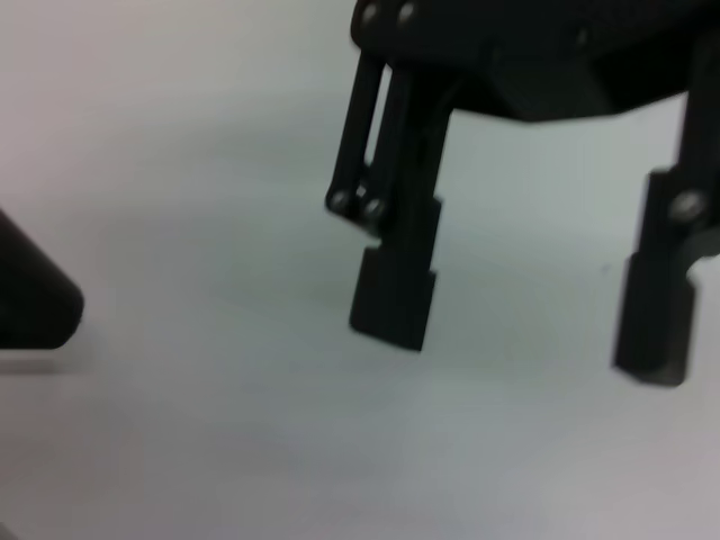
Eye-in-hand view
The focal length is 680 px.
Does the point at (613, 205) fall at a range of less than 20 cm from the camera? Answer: no
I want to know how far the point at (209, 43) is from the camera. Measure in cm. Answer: 38.8 cm
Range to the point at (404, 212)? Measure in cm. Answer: 14.1 cm
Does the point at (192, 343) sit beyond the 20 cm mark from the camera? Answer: yes
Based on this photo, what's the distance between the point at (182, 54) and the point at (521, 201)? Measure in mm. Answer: 207 mm
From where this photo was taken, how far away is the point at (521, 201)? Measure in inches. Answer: 11.9 in
